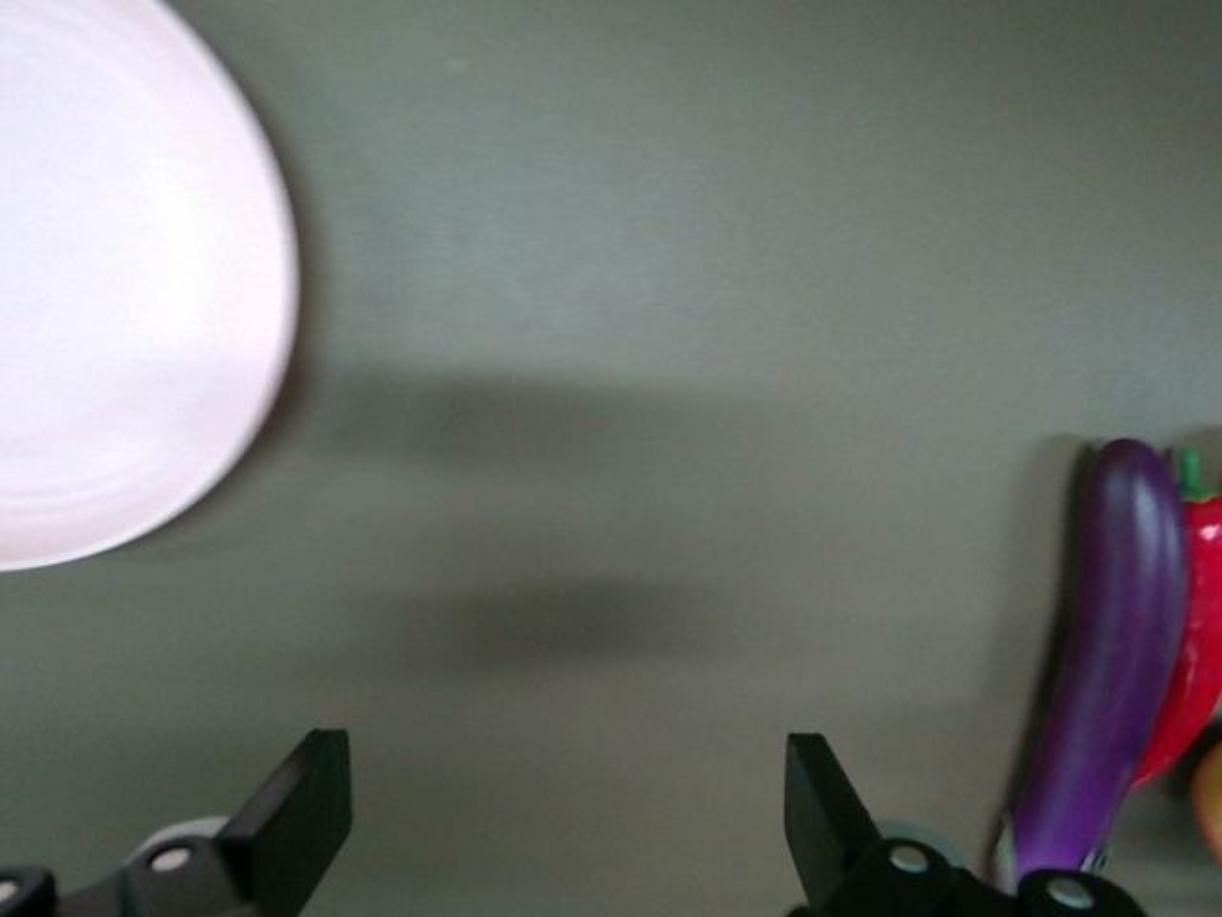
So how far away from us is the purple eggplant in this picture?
29.4 centimetres
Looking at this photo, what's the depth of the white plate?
24.3 centimetres
